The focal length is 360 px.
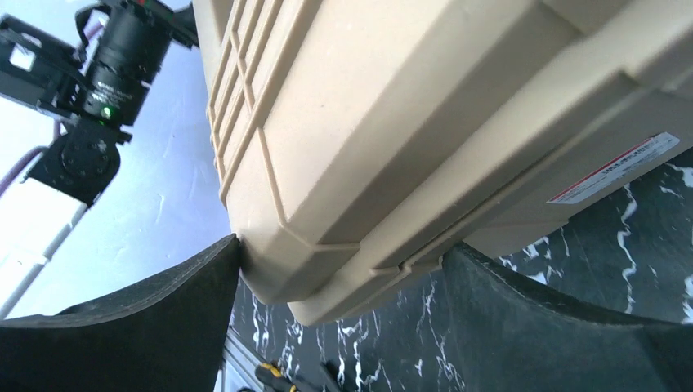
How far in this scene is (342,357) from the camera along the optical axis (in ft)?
1.498

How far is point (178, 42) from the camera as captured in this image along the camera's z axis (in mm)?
359

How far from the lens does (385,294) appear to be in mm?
149

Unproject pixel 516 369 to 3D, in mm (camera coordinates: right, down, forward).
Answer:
(40, 41, 84)

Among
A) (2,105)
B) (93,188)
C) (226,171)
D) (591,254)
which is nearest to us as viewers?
(226,171)

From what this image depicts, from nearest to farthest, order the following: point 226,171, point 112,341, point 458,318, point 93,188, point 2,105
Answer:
point 112,341, point 458,318, point 226,171, point 93,188, point 2,105

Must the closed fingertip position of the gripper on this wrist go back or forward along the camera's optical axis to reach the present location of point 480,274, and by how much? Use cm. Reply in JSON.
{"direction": "back", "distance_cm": 4.4}

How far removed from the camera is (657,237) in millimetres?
215

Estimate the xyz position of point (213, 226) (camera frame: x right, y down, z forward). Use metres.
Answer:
(-0.282, 0.057, 0.748)

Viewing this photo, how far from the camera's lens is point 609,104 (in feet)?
0.254

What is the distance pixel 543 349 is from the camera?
0.236ft

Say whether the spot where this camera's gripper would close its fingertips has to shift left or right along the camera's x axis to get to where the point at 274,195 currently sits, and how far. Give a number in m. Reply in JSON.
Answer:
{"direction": "left", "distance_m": 0.023}

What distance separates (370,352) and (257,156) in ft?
1.139

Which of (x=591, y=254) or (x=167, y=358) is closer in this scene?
(x=167, y=358)

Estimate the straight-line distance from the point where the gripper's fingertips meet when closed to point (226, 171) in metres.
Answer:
0.065

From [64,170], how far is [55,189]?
0.018 metres

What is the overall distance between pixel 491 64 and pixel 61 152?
1.245 feet

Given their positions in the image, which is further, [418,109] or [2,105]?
[2,105]

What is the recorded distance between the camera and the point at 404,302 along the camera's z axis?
14.73 inches

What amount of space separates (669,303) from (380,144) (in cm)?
23.4

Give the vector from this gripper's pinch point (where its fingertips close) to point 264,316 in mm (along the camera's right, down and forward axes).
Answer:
(-148, 192, 489)

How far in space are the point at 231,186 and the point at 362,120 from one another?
3.67 inches

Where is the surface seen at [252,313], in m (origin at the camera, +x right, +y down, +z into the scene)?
(-0.183, 0.219, 0.681)

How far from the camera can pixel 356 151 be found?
0.091 m

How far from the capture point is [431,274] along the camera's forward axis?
349mm

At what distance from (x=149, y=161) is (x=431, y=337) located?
0.594 m

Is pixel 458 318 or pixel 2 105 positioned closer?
pixel 458 318
